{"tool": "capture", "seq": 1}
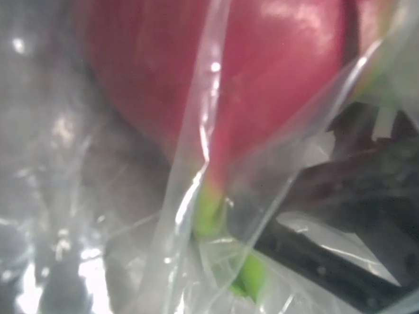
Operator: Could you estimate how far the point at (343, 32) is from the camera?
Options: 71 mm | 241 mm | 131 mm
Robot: 71 mm
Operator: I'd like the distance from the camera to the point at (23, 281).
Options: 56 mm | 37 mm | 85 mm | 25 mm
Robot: 85 mm
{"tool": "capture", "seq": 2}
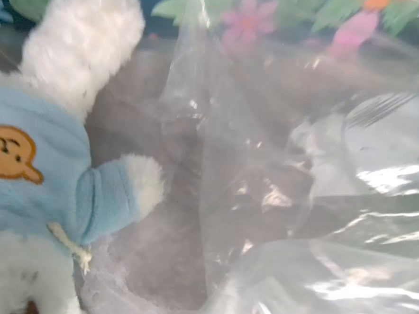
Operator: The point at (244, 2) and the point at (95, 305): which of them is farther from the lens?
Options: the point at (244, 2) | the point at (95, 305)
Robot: the point at (244, 2)
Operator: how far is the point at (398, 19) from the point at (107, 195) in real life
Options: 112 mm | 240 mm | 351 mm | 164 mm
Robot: 351 mm
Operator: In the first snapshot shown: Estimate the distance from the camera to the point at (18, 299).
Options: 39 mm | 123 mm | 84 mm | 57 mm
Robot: 84 mm
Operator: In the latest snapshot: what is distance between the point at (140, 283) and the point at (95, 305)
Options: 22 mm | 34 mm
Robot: 34 mm
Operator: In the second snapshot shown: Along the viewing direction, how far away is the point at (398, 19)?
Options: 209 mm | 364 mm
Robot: 364 mm
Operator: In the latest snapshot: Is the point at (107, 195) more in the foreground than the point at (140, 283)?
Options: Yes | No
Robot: Yes
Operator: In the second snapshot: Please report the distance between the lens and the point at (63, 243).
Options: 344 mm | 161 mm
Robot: 161 mm
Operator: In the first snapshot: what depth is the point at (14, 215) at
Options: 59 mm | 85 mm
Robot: 85 mm
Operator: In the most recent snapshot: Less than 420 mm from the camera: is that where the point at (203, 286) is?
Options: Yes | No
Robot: Yes
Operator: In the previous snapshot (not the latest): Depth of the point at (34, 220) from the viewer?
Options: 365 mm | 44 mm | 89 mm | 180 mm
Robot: 89 mm
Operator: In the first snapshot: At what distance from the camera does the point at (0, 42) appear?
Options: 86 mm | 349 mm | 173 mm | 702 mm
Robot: 86 mm
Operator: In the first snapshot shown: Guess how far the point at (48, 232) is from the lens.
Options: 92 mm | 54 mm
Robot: 92 mm
